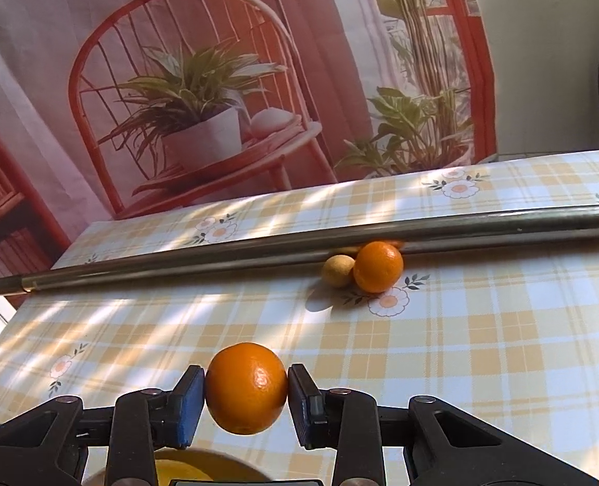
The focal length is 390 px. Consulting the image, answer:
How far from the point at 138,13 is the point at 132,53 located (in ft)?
0.226

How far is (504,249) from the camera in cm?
27.8

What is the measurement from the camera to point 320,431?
0.306 ft

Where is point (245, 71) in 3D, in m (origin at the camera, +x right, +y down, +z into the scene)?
(-0.084, -0.296, 0.620)

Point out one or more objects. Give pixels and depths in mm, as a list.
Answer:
- small tan fruit (339, 271): 290 mm
- metal pole (316, 244): 317 mm

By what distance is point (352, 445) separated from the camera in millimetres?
69

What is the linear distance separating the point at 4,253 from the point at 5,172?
0.160 meters

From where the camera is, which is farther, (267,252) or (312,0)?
(312,0)

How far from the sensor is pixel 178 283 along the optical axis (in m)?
0.373

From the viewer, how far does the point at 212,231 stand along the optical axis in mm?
438

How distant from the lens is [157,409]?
90mm

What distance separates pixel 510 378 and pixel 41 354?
17.20 inches

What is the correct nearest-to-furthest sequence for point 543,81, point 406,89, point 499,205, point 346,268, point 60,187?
point 346,268 → point 499,205 → point 60,187 → point 406,89 → point 543,81

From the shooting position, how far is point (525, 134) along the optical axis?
1.027 meters

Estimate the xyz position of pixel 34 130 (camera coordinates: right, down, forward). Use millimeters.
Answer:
(-428, -201, 518)

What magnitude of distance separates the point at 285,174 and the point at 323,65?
223 mm

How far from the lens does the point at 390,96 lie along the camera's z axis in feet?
2.451
